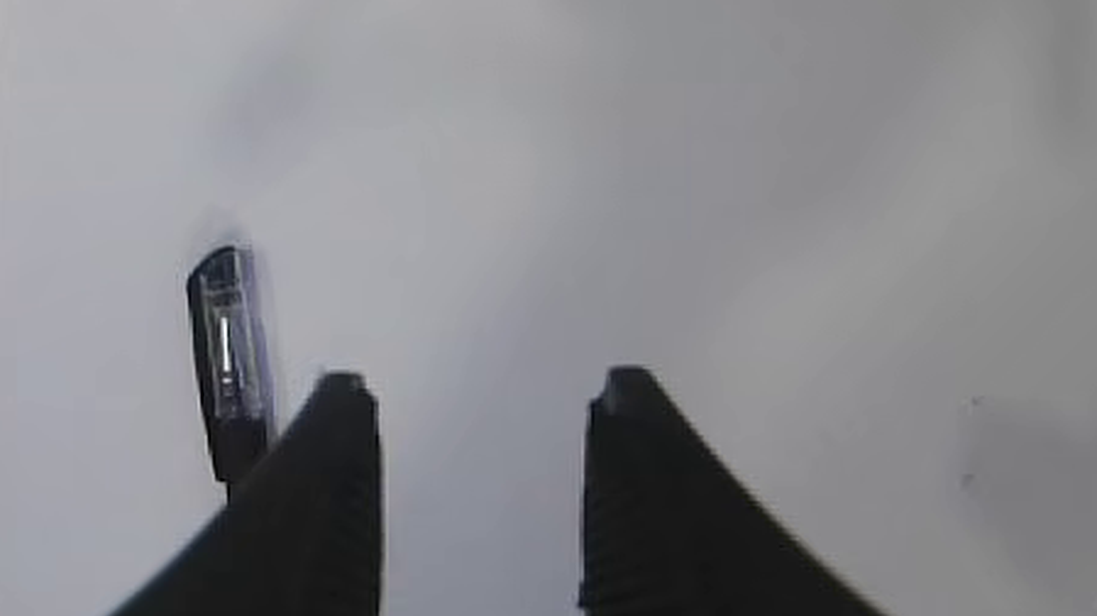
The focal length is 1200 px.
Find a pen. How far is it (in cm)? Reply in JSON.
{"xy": [233, 394], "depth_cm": 26.6}
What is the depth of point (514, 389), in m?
0.270
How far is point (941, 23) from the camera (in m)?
0.263
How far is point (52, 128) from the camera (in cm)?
27.3
